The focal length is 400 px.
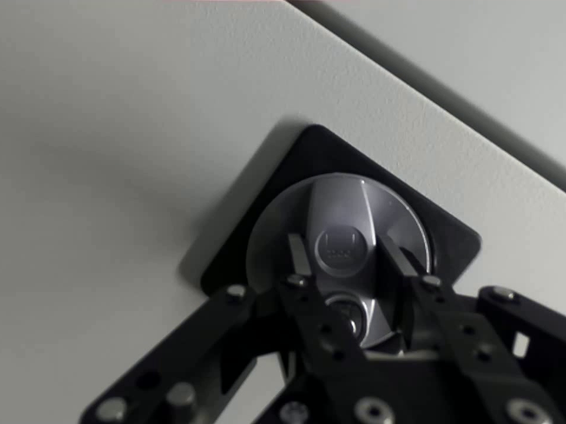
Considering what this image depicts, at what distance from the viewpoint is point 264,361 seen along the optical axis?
0.576 feet

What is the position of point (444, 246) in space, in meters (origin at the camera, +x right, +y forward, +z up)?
(0.064, 0.165, -0.014)

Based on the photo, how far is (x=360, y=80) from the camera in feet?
0.533

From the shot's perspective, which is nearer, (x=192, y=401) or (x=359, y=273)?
(x=192, y=401)

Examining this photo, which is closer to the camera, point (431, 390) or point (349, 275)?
point (431, 390)

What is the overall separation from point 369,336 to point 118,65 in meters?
0.152

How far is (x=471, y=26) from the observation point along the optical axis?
0.525 ft

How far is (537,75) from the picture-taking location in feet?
0.531

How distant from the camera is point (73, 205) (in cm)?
17.0

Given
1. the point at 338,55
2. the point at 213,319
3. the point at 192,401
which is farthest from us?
the point at 338,55

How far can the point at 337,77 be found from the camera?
0.163 metres

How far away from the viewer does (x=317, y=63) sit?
0.162 metres

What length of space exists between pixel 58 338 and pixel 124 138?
95 millimetres

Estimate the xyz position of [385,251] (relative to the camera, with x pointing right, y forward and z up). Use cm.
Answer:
(3.8, 15.3, -1.5)

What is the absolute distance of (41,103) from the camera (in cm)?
16.5

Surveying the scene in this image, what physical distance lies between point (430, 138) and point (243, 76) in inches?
3.11

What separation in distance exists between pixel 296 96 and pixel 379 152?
40 millimetres
